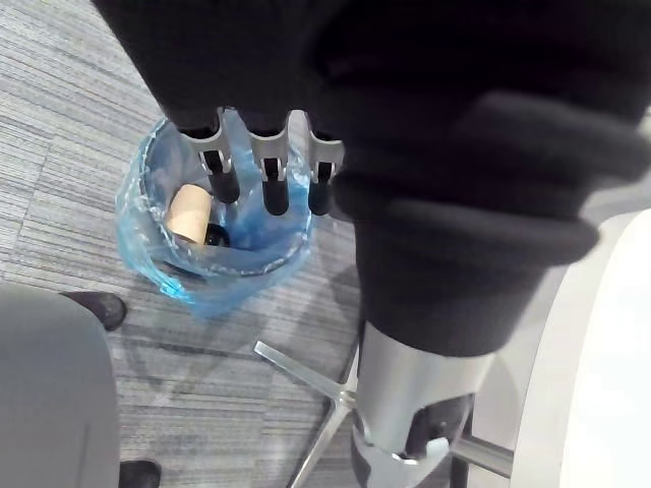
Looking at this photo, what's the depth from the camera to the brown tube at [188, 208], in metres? ~0.533 m
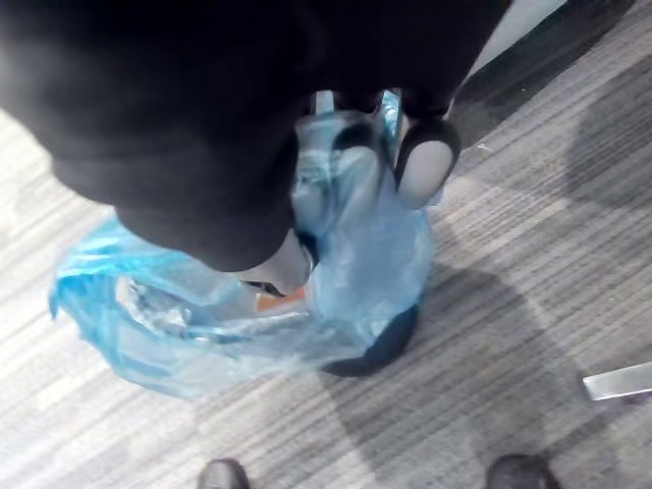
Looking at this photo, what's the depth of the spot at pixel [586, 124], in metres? ~0.453 m
